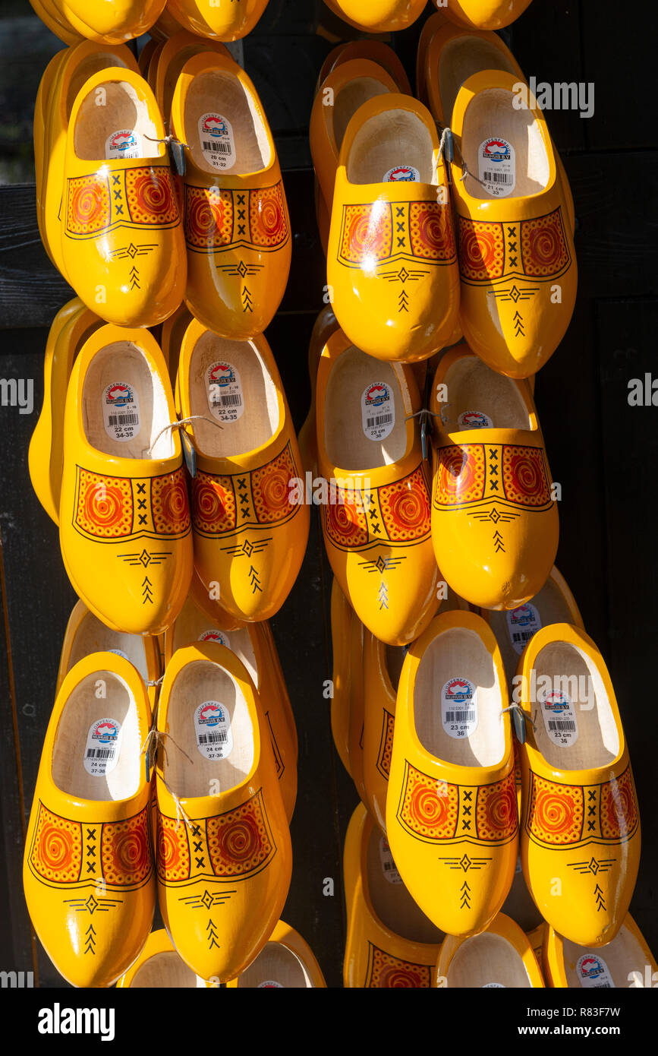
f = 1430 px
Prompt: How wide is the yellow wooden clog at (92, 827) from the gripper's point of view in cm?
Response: 8.5 cm

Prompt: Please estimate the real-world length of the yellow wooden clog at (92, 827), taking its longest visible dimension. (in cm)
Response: 24.0 cm

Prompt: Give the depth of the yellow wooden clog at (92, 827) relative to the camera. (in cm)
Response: 102.1 cm

